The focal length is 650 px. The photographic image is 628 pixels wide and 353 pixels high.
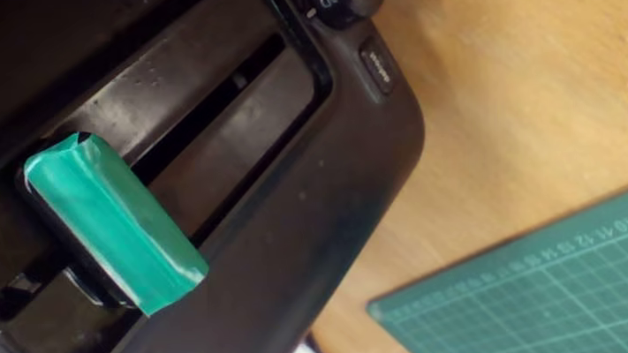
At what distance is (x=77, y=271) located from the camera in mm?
235

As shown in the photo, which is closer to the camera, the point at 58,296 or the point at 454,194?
the point at 58,296

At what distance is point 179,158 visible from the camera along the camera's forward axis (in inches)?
10.76

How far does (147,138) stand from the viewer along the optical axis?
10.37 inches

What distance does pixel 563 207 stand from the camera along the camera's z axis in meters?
0.42

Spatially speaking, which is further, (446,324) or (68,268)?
(446,324)

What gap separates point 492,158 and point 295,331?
195 millimetres

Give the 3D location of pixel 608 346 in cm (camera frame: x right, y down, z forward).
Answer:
(21.2, 12.2, 47.9)

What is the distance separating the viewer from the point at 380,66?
13.90 inches

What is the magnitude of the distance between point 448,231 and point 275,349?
23.6 centimetres

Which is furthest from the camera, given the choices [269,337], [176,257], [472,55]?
[472,55]

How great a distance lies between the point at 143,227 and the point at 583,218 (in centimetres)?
30.4

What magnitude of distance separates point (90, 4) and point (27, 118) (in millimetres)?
52

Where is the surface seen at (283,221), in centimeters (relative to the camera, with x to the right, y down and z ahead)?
(-1.4, 2.1, 30.1)

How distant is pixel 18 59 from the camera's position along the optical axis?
0.23 m

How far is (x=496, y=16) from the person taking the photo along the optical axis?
0.36 metres

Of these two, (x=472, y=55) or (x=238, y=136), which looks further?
(x=472, y=55)

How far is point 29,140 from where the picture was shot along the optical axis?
0.744ft

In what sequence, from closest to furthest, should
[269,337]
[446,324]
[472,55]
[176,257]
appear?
1. [176,257]
2. [269,337]
3. [472,55]
4. [446,324]

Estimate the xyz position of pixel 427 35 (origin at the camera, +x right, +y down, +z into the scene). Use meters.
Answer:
(0.069, -0.086, 0.397)

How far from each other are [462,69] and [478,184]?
3.62 inches

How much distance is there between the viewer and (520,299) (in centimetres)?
49.9

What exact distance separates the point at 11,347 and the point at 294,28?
189mm
